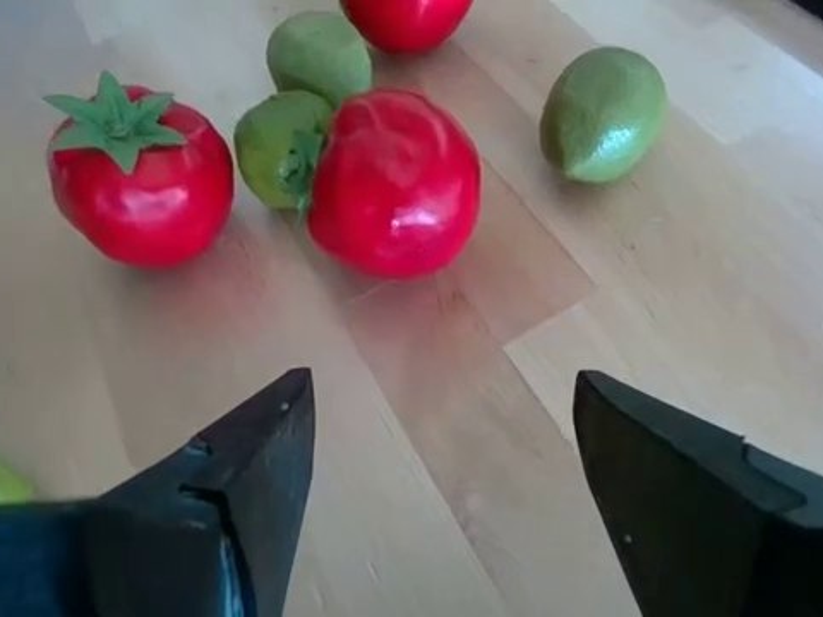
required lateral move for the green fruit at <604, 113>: right
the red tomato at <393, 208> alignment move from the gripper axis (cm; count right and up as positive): [-1.2, 2.2]
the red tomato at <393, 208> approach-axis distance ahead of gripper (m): 0.092
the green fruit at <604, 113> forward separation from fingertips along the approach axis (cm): 13.7
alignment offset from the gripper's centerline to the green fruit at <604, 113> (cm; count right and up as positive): [7.1, 5.1]
